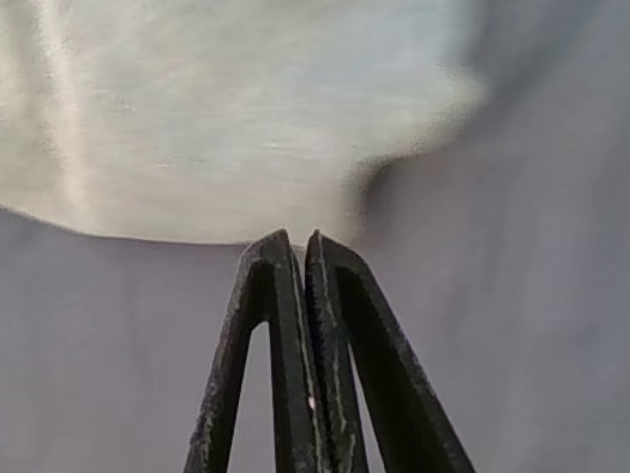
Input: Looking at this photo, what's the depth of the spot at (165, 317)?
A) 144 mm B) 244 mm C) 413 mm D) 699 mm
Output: C)
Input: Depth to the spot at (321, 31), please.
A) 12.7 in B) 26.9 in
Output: A)
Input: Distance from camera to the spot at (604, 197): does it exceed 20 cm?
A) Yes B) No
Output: A)
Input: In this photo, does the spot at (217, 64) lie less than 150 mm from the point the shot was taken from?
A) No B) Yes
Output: A)
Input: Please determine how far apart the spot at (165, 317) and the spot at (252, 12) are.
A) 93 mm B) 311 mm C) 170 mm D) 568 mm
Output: C)
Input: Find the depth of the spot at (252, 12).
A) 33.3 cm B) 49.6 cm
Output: A)
